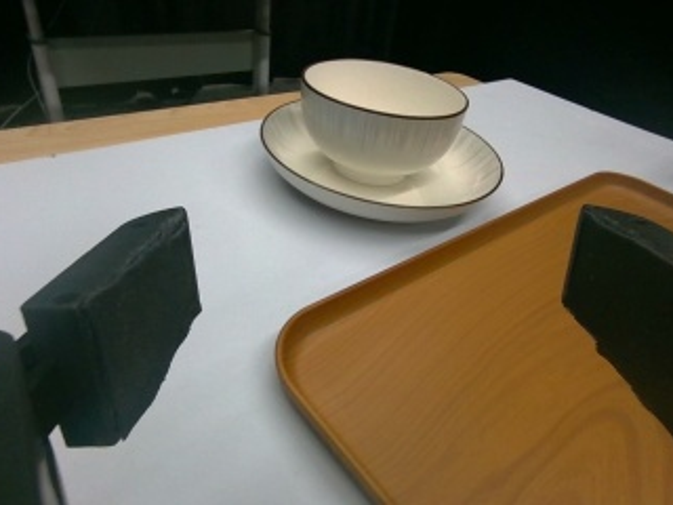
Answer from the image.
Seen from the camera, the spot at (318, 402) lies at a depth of 190 millimeters.
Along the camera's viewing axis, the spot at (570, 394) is 209 millimeters out.
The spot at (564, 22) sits 834 millimeters from the camera.
